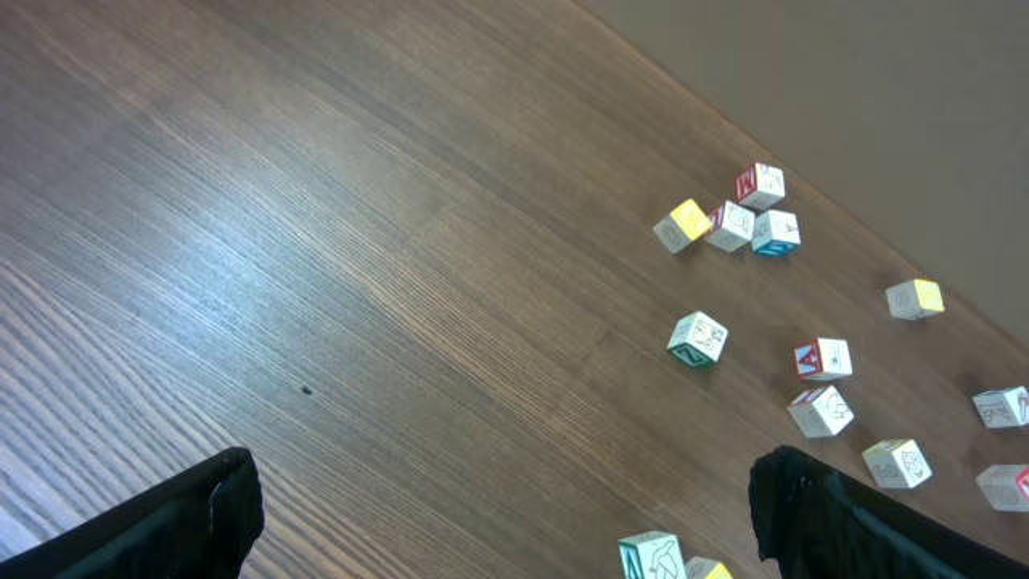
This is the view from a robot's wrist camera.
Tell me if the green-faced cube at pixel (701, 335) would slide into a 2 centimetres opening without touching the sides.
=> no
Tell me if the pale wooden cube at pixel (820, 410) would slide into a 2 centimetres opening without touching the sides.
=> no
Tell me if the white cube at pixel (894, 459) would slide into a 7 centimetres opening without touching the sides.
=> yes
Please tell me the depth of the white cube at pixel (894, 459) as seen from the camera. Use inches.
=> 16.4 inches
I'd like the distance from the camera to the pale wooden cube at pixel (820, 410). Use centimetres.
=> 41.2 centimetres
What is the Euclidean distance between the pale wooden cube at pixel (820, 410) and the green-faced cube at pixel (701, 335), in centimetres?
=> 11.6 centimetres
